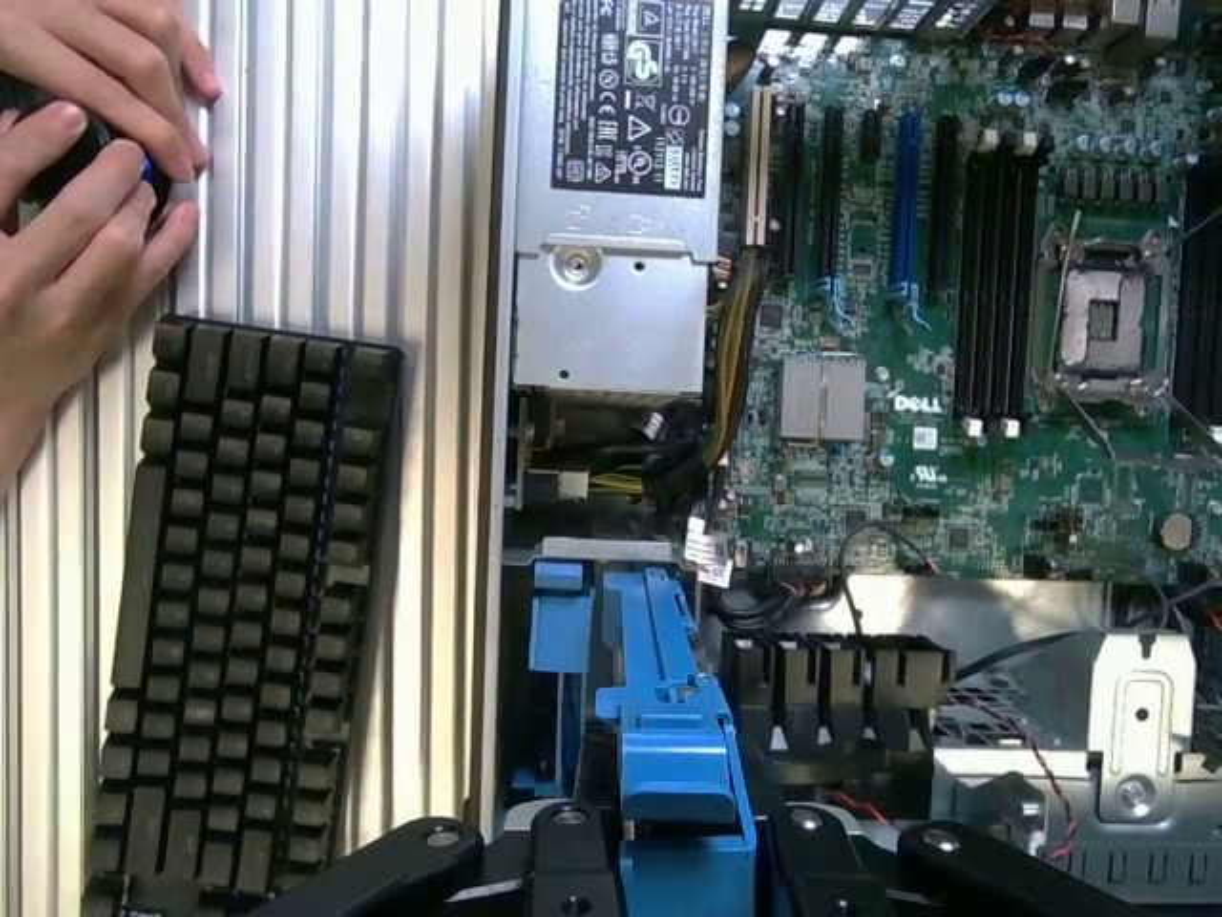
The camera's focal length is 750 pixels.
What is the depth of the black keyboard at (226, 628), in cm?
37.5
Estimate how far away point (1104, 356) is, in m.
0.410
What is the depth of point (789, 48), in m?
0.396
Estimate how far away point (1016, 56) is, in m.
0.398
